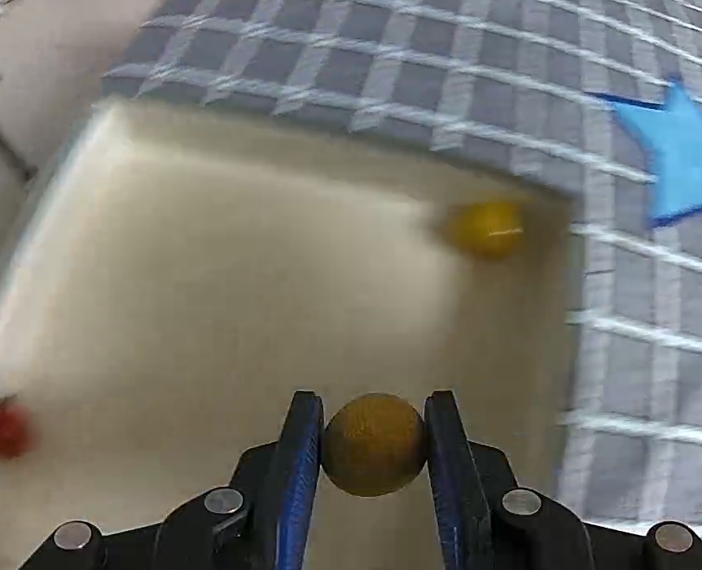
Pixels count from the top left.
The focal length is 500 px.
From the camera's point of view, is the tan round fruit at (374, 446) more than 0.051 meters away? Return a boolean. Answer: True
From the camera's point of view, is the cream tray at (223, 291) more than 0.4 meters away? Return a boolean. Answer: False
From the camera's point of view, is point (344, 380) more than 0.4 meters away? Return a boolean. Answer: False
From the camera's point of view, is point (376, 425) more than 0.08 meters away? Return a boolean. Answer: True
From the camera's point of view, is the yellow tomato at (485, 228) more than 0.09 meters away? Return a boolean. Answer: True
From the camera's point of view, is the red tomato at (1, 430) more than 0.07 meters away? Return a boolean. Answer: True
